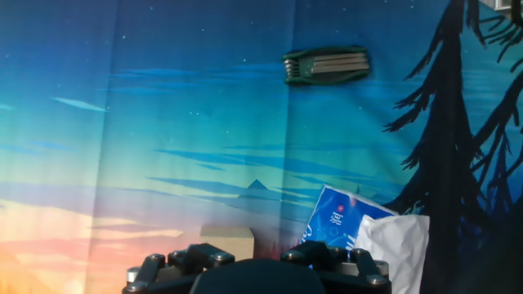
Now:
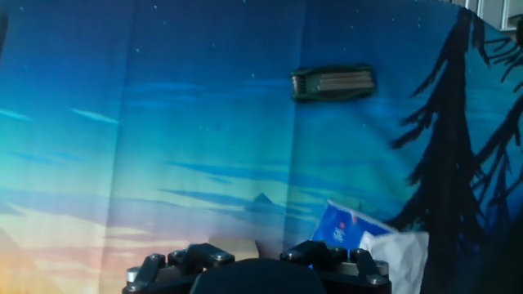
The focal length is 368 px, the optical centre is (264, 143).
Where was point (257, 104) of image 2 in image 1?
[249, 87]
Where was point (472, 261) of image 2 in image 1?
[475, 246]
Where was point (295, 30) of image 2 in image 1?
[286, 12]
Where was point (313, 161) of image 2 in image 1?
[308, 145]
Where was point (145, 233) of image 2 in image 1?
[135, 223]
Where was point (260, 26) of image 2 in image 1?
[250, 8]
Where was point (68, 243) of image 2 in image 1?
[54, 236]
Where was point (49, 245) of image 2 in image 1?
[34, 238]
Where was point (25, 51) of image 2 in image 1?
[7, 37]
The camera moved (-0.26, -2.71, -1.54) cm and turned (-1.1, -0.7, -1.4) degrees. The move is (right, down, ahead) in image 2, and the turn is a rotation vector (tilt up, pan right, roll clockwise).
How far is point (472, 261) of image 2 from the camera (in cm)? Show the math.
In image 1: (475, 246)
Lens distortion: small
Corrected for the turn = (475, 246) rotated by (1.1, 0.7, 1.4) degrees = (477, 244)
Parallax in y = 244 - 261 = -17 px
Pixels from centre = 244 - 143 = 101 px
Depth = (focal length · move down - pixels from centre · move ahead) / parallax = (368 · (-2.71) - 101 · (-1.54)) / (-17) = (-997.28 - (-155.54)) / (-17) = -841.74 / (-17) = 49.5 cm
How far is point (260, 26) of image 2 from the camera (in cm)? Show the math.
In image 1: (250, 8)
Lens distortion: small
Corrected for the turn = (250, 8) rotated by (1.1, 0.7, 1.4) degrees = (258, 0)
Parallax in y = 0 - 26 = -26 px
Pixels from centre = 0 - 143 = -143 px
Depth = (focal length · move down - pixels from centre · move ahead) / parallax = (368 · (-2.71) - (-143) · (-1.54)) / (-26) = (-997.28 - 220.22) / (-26) = -1217.5 / (-26) = 46.8 cm
